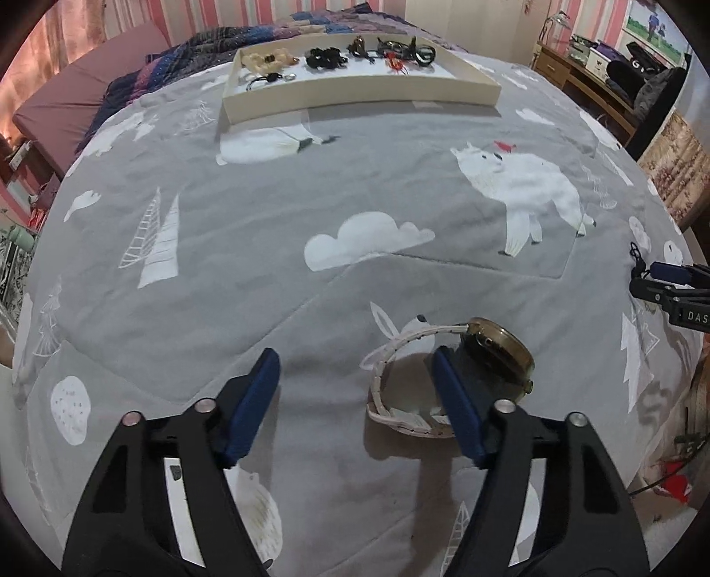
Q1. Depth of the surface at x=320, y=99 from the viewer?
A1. Roughly 234 millimetres.

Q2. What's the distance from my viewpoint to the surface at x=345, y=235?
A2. Roughly 170 millimetres.

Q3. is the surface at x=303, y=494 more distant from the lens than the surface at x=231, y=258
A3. No.

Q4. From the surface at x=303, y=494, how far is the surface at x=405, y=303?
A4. Roughly 117 millimetres.

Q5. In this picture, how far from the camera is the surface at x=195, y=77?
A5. Roughly 322 millimetres.

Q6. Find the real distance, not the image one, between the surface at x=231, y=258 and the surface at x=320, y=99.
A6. Roughly 193 millimetres.

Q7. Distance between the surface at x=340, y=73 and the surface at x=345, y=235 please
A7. Roughly 280 millimetres.

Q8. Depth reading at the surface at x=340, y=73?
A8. Roughly 291 millimetres.

